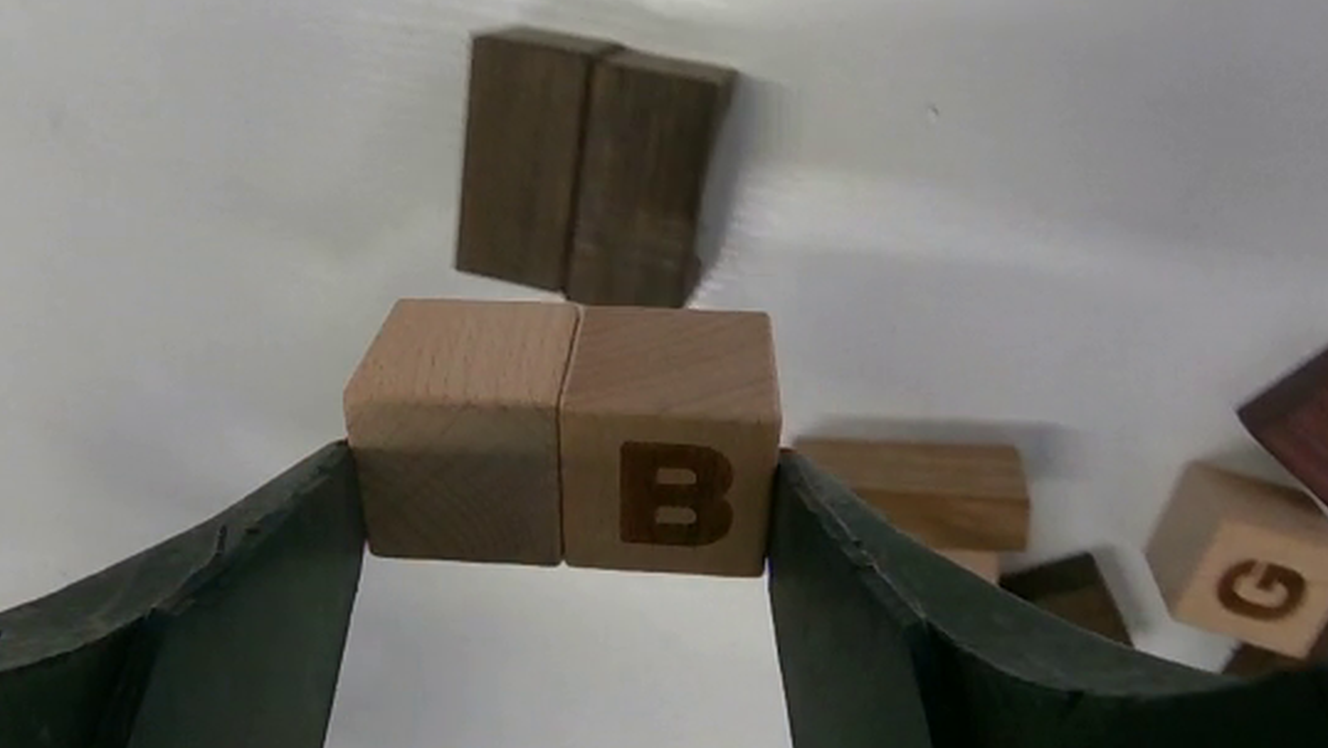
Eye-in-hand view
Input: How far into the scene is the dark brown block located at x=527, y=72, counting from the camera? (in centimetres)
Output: The depth is 22.5 cm.
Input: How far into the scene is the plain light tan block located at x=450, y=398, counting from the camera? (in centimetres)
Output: The depth is 13.7 cm.
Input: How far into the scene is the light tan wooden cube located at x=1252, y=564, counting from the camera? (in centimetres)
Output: The depth is 22.1 cm.
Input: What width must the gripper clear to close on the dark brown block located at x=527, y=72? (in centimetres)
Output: It measures about 2.9 cm.
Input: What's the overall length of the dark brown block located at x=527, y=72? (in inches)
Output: Best guess, 2.4 in.
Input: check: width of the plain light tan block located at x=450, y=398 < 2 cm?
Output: No.
